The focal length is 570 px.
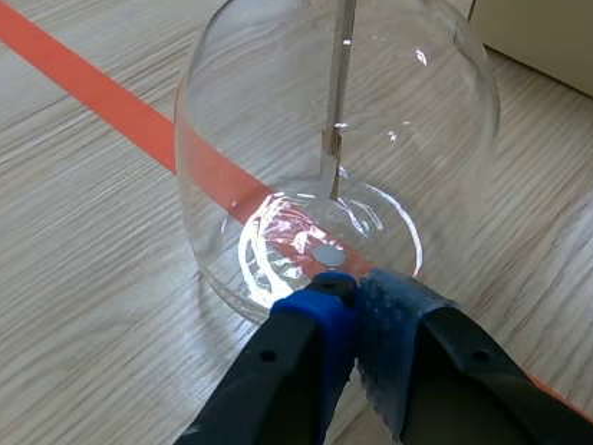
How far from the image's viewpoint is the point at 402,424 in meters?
0.107

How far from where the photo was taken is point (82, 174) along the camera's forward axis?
0.227m

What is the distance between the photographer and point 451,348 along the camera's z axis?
90 millimetres

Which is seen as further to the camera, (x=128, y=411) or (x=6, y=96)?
(x=6, y=96)

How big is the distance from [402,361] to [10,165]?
0.190 metres

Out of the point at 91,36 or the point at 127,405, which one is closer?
the point at 127,405

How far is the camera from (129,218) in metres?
0.213

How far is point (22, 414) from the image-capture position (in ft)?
0.547

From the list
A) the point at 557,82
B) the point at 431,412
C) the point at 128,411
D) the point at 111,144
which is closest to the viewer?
the point at 431,412

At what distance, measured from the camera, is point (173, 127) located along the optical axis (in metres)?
0.244

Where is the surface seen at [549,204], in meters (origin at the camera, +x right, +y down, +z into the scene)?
(0.101, -0.007, 0.223)

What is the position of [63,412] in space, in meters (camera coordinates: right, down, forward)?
(-0.070, 0.057, 0.167)

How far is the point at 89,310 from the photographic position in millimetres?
189

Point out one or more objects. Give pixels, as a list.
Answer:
- flask (336, 132)

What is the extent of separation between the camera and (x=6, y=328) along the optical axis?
185 millimetres

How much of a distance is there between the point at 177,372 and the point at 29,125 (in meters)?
0.134

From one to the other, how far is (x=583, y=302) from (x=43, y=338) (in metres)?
0.185

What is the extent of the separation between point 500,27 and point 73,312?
22.9 cm
